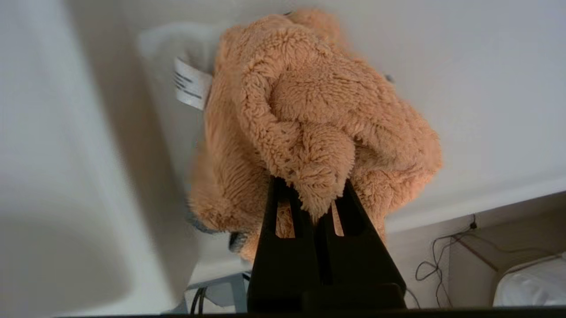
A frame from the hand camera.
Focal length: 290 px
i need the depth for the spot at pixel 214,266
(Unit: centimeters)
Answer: 23.3
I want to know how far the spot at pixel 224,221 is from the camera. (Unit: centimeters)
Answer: 14.0
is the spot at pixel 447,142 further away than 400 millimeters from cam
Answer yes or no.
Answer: no
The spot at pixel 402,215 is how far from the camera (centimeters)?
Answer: 23.6
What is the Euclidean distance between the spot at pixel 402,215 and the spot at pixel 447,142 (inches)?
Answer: 2.7
